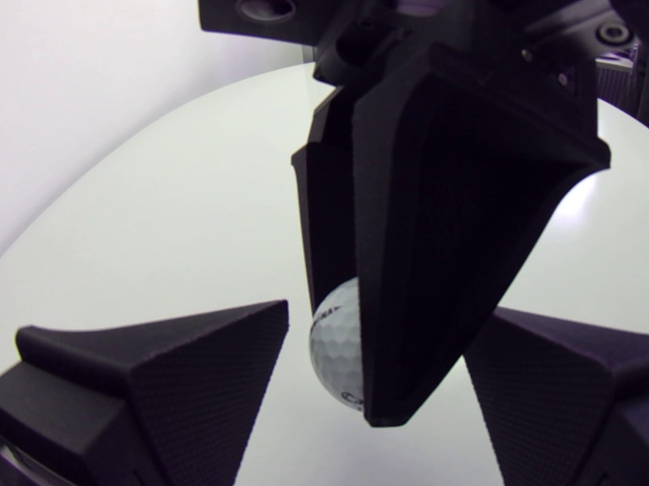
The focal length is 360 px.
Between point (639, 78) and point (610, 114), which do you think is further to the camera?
point (639, 78)

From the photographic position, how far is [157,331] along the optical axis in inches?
2.80

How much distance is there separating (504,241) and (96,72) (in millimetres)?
687

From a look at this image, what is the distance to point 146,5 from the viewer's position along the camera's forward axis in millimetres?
535

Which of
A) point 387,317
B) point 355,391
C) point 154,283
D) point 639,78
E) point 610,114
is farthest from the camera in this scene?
point 639,78

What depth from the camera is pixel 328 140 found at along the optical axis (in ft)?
0.41

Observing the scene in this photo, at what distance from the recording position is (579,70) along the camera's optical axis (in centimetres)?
5.3

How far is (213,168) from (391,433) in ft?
1.24

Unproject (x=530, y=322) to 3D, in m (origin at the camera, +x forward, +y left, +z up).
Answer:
(0.075, -0.049, -0.020)

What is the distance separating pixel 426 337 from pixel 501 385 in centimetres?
3.1

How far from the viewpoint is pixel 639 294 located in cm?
20.9

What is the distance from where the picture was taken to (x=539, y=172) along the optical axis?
67 mm

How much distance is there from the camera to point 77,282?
0.31 m

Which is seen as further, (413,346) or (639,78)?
(639,78)

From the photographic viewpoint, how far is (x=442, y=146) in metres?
0.07

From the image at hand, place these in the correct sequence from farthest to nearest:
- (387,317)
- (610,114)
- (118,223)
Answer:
(610,114) → (118,223) → (387,317)

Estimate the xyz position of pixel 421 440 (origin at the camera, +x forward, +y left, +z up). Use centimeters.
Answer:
(17.8, -5.2, -11.6)

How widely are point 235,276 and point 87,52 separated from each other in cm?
51.9

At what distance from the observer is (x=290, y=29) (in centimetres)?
9.7

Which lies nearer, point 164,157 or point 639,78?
point 164,157

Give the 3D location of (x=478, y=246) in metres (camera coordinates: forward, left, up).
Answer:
(0.074, -0.034, -0.001)

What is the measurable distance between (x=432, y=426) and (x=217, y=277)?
20.6 cm

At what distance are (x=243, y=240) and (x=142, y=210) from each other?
16.4cm
